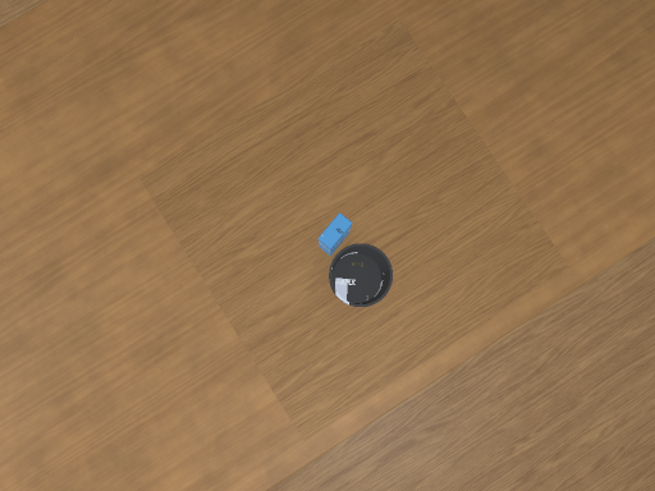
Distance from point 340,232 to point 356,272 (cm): 13 cm
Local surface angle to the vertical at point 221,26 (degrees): 90°
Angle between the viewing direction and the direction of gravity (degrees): 5°
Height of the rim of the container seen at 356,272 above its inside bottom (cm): 11 cm
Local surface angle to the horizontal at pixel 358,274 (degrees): 0°
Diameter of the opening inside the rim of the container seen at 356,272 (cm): 7 cm
